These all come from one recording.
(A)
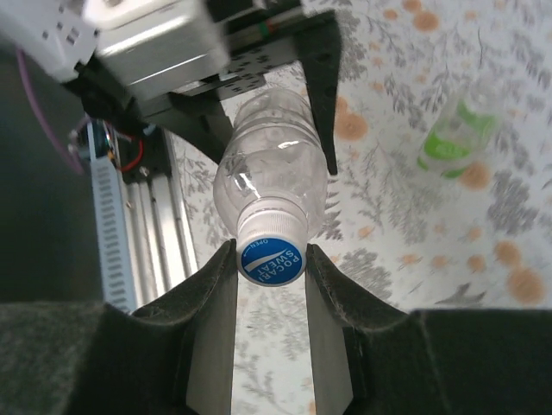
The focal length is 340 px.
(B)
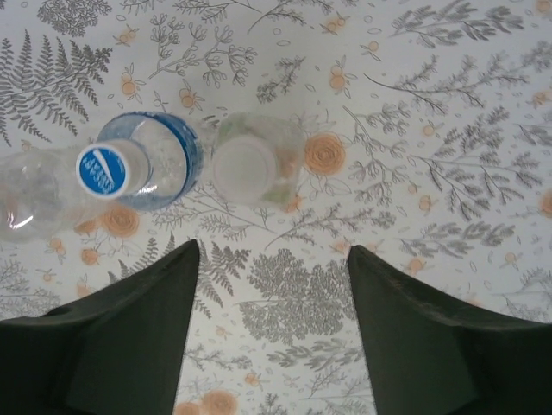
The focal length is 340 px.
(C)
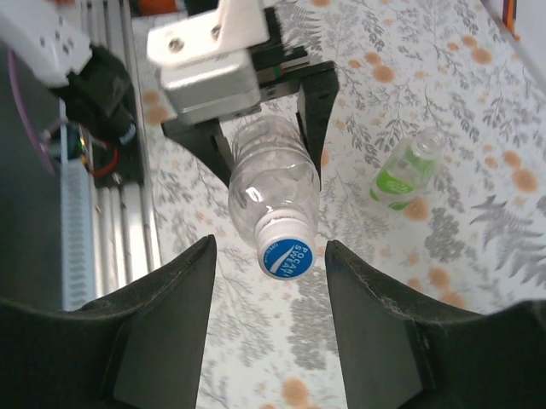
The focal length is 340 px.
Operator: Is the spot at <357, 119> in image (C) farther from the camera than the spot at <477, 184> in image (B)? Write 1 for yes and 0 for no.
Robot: 1
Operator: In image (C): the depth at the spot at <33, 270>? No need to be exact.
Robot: 0.45 m
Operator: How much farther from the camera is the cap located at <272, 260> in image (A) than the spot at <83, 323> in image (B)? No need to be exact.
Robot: 0.06 m
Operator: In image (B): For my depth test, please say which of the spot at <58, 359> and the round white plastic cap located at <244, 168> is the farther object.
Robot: the round white plastic cap located at <244, 168>
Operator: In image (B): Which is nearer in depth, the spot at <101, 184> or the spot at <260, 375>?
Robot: the spot at <101, 184>
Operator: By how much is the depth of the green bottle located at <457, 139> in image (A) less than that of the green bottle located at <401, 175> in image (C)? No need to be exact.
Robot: 0.06 m
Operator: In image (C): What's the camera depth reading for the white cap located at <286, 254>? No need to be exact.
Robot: 0.16 m
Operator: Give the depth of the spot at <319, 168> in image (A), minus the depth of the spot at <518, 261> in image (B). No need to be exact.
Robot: -0.15 m
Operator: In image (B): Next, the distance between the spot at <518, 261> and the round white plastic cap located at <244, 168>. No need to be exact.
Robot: 0.30 m
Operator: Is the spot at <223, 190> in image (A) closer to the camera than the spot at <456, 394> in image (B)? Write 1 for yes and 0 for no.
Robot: 0
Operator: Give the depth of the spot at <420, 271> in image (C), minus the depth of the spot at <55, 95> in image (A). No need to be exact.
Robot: -0.09 m
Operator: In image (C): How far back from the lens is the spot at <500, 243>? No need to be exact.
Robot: 0.49 m
